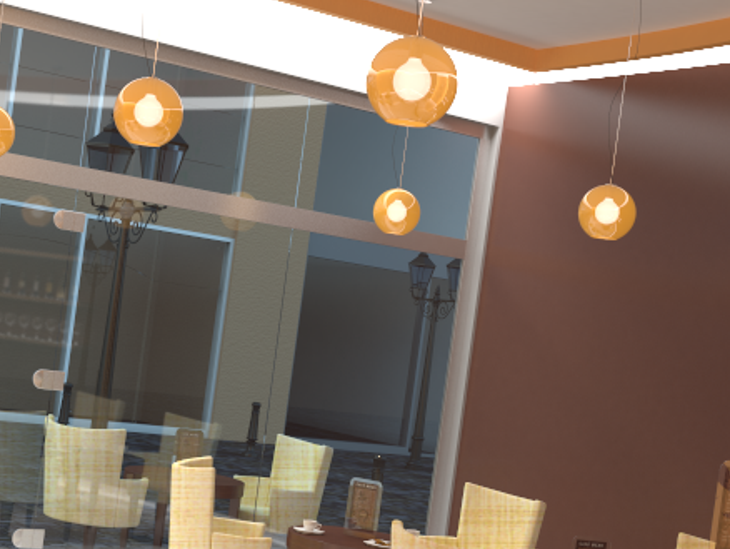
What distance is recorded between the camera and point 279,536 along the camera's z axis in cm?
1015

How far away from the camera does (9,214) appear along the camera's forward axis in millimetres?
8866

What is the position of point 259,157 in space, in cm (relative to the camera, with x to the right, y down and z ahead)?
(-71, -78, 994)

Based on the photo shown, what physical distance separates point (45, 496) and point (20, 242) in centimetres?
160

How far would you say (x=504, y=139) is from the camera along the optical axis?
1107cm

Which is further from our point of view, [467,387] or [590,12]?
[467,387]

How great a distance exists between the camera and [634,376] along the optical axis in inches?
383

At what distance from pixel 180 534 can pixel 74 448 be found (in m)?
1.58

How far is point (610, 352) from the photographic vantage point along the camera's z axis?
9.93m

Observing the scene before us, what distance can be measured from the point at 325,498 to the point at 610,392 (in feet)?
6.91

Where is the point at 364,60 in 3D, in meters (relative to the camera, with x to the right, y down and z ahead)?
(-0.01, -1.47, 10.32)

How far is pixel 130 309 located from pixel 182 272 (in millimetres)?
445

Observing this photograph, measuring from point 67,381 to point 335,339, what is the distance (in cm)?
208

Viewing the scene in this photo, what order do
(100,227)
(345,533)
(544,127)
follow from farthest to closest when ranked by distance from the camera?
1. (544,127)
2. (100,227)
3. (345,533)

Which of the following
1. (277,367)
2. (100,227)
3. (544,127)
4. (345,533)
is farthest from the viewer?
(544,127)

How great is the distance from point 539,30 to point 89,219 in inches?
129

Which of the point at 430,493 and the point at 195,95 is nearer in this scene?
the point at 195,95

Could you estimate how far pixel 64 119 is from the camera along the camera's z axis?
9067 millimetres

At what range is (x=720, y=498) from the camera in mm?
5709

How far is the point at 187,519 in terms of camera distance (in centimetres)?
784

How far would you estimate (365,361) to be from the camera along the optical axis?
34.6 ft

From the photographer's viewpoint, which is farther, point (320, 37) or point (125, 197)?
point (320, 37)

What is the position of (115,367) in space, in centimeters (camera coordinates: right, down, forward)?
(-159, 60, 935)
